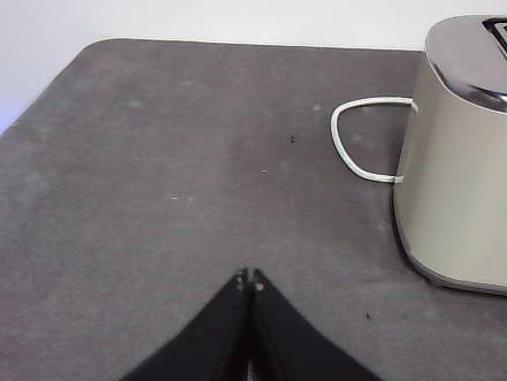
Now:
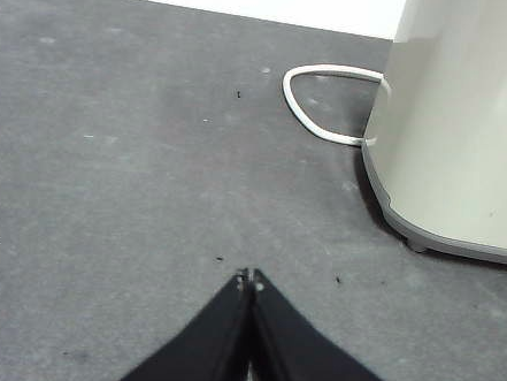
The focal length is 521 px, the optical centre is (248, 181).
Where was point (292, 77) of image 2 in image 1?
[340, 114]
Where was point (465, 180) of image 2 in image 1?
[463, 238]
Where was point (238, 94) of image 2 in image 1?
[292, 139]
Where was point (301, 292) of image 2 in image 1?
[338, 329]
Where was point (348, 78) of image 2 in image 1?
[393, 107]
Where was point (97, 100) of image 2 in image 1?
[177, 161]
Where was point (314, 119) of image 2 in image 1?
[356, 159]
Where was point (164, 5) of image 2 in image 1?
[228, 45]
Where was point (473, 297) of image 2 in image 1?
[479, 326]
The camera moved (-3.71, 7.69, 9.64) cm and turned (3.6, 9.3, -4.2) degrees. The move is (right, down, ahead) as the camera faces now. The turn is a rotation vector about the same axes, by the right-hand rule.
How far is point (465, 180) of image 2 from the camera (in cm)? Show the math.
Match in image 1: (463, 238)
Lens distortion: small
With the camera's turn undone = (463, 238) rotated by (-3.6, -9.3, 4.2) degrees = (365, 280)
Shift in x = 365 − 465 = -100 px
Pixels from centre = 365 − 248 = 117 px
Depth = (focal length × move right − pixels from centre × move ahead) ÷ shift = (521 × (-3.71) − 117 × 9.64) ÷ (-100) = (-1932.91 − 1127.88) ÷ (-100) = -3060.79 ÷ (-100) = 30.6 cm
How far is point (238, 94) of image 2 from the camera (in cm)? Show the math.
Match in image 1: (292, 139)
Lens distortion: small
With the camera's turn undone = (292, 139) rotated by (-3.6, -9.3, 4.2) degrees = (209, 172)
Shift in y = 172 − 94 = 78 px
Pixels from centre = 172 − 181 = -9 px
Depth = (focal length × move down − pixels from centre × move ahead) ÷ shift = (521 × 7.69 − (-9) × 9.64) ÷ 78 = (4006.49 − (-86.76)) ÷ 78 = 4093.25 ÷ 78 = 52.5 cm
